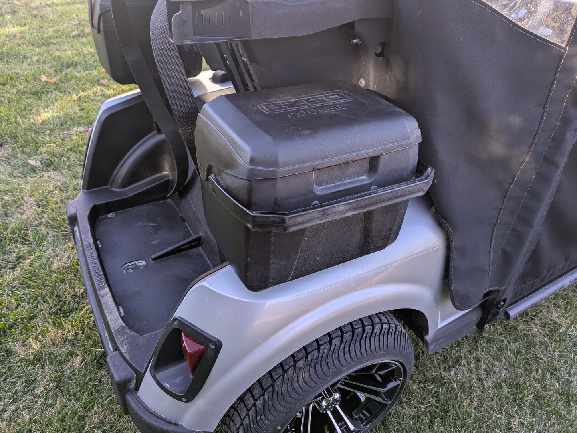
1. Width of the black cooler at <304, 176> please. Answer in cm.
37.3 centimeters
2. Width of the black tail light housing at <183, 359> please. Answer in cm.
11.1 centimeters
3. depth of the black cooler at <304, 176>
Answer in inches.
39.8 inches
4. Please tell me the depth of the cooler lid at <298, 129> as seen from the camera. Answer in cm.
102.8 centimeters
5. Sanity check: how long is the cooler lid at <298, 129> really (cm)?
37.5 centimeters
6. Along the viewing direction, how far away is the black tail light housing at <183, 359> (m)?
1.198 meters
